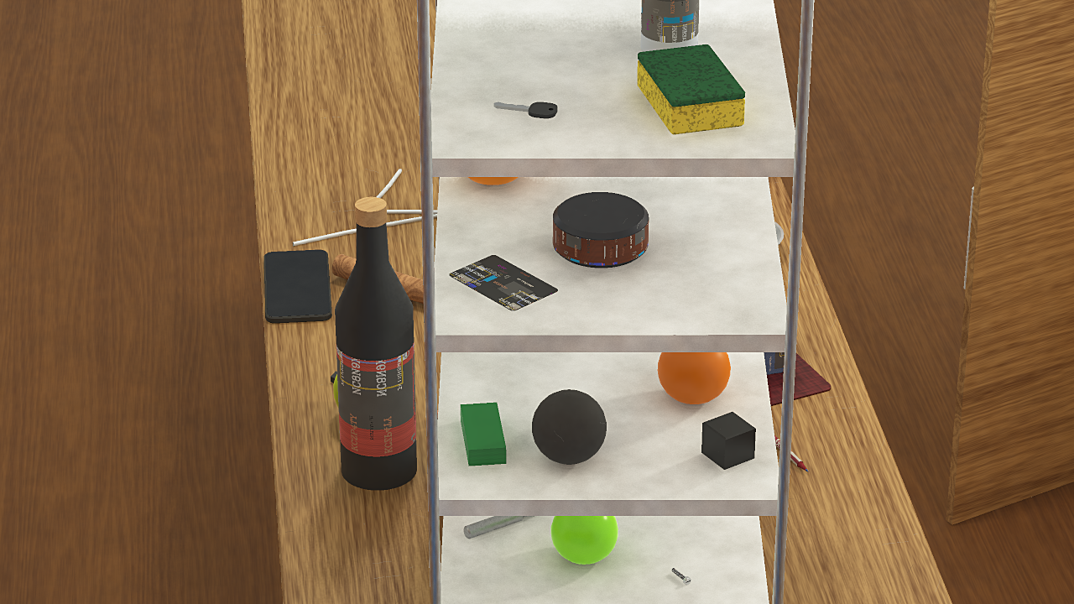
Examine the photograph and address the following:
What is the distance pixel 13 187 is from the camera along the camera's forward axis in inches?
196.14

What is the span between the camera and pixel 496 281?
8.416 ft

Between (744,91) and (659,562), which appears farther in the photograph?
(659,562)

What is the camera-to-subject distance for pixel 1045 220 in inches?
154.66

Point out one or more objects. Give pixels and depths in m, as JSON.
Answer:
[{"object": "can", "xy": [600, 230], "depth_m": 2.574}, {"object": "card", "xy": [503, 283], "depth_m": 2.563}]

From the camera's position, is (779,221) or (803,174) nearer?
(803,174)

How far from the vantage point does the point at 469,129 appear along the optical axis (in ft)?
8.036

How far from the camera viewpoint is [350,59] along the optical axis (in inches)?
148.68

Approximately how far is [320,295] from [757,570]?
695 mm

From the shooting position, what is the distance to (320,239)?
3357 mm

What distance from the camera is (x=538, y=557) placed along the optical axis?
9.144 ft

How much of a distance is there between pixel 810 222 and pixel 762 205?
2.201m

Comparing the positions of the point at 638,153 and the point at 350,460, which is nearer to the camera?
the point at 638,153

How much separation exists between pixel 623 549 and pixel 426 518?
20.6 centimetres

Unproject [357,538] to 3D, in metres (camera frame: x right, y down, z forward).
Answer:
(-0.174, 0.229, 2.843)

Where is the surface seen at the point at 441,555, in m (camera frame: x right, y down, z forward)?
(-0.090, 0.240, 2.789)

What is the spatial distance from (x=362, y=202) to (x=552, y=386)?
259mm

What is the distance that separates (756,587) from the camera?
9.005ft
